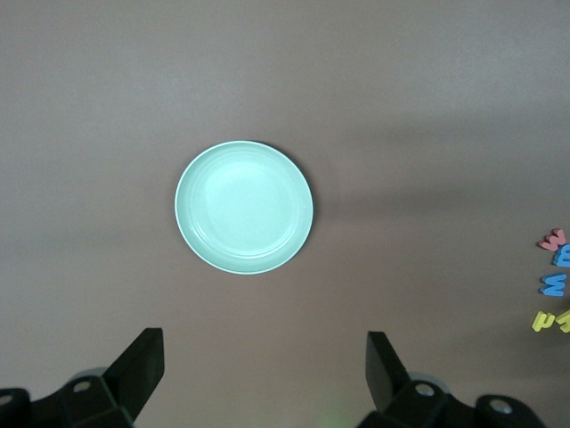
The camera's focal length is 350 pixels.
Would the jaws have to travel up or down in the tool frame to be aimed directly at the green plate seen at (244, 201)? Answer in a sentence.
For pointing at the green plate seen at (244, 201), the required vertical shift in the tool frame is up.
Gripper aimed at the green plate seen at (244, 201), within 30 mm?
No.
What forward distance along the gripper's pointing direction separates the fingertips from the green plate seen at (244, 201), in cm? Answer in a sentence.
The approach-axis offset between the TCP and the green plate seen at (244, 201) is 35.7 cm.
